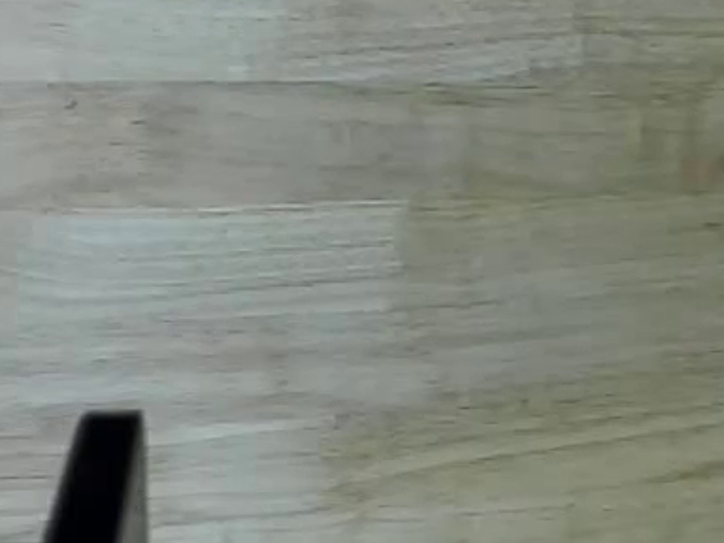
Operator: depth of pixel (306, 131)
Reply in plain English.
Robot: 564 millimeters from the camera.
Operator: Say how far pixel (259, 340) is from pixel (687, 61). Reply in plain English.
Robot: ~221 millimeters
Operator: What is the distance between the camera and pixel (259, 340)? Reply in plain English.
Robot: 595 millimeters.
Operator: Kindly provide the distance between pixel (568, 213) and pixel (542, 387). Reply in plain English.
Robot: Looks like 87 millimeters.
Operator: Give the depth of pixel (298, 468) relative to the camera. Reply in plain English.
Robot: Roughly 627 millimeters.
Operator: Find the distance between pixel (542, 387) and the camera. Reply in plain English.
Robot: The camera is 655 millimeters from pixel (542, 387).
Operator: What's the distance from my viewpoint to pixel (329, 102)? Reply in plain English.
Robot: 563 millimeters, roughly.
